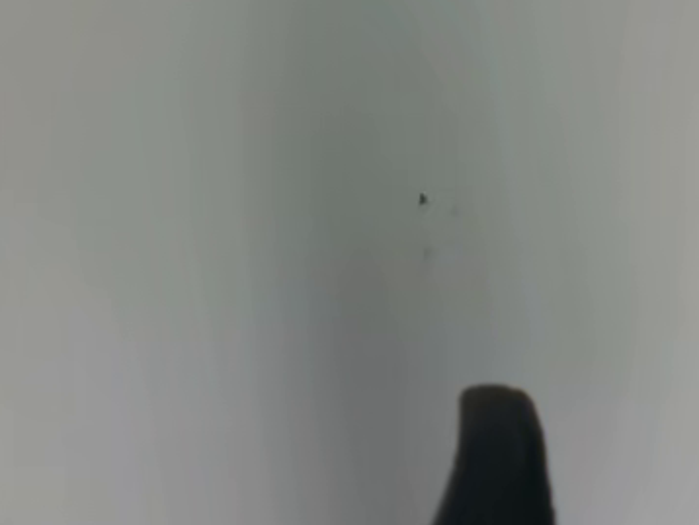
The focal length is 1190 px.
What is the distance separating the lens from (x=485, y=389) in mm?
472

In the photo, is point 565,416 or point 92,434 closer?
point 565,416

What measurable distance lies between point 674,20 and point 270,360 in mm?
210

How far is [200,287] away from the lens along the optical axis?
499mm

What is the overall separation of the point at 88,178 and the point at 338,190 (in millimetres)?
109

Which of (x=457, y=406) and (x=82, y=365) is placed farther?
(x=82, y=365)

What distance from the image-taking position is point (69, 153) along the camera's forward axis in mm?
513

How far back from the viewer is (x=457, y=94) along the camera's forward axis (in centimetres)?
47.5

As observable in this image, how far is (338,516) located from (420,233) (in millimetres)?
118

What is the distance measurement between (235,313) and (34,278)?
3.58 inches

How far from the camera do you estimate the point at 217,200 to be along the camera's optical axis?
497mm

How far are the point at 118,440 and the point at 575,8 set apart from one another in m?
0.26

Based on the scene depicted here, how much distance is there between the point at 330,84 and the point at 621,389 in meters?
0.17

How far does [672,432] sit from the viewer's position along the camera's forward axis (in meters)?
0.46

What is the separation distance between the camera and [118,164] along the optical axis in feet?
1.66

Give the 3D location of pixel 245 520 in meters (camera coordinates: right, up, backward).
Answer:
(-0.042, -0.105, -0.495)

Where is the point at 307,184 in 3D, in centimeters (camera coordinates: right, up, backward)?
(-1.7, 3.2, -48.9)

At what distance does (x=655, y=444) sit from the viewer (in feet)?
1.50

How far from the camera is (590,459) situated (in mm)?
463

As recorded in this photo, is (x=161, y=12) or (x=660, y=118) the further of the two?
(x=161, y=12)

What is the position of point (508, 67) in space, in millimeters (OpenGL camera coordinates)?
(63, 78, -470)
